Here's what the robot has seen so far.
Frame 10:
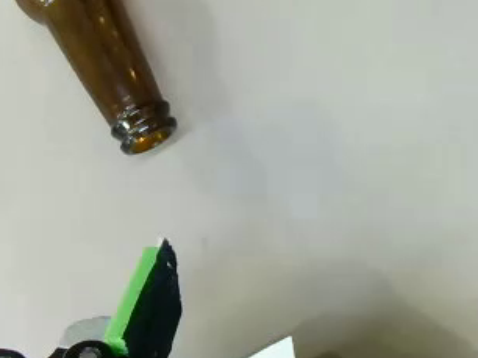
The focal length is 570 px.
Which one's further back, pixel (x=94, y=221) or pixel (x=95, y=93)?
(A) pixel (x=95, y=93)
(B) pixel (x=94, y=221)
B
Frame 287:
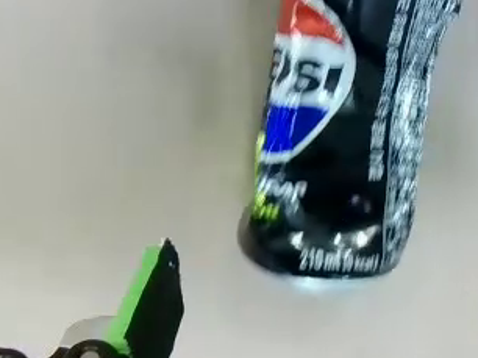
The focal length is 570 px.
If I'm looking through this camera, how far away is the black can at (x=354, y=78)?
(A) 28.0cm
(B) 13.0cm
B
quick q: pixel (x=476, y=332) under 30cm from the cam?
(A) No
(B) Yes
B
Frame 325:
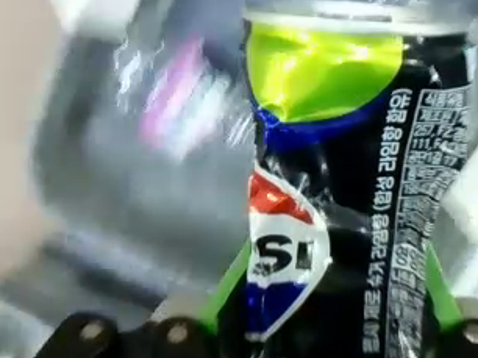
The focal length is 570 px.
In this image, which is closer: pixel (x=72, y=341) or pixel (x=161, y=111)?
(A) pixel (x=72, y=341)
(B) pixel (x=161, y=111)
A
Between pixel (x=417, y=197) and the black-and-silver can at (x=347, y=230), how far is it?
1.5cm.
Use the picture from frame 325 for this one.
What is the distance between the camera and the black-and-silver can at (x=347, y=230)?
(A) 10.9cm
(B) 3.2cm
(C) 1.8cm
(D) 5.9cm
A
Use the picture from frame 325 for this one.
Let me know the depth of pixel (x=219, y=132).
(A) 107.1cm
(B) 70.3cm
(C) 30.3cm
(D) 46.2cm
C
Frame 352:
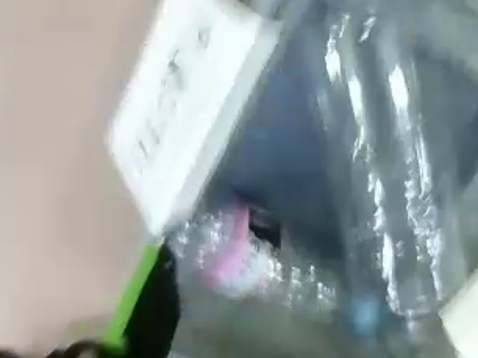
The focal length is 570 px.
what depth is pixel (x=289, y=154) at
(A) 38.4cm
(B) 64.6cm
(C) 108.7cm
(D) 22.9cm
A
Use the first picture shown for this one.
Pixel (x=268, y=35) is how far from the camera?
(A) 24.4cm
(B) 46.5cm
A
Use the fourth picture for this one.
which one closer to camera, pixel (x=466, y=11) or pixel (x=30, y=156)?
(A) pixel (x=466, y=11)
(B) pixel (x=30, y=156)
A
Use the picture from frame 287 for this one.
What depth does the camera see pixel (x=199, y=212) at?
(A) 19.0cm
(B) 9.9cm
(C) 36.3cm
A
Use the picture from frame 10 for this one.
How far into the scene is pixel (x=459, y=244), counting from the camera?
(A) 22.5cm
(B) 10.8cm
A
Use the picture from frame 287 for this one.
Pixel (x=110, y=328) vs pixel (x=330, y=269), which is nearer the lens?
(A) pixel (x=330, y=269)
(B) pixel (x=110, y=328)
B
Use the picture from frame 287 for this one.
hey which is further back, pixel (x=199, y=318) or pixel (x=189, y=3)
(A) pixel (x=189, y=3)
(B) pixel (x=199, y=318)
B
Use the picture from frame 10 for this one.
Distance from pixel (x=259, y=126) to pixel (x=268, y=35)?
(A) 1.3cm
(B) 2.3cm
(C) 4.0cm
C
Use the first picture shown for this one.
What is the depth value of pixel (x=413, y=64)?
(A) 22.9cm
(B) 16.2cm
A
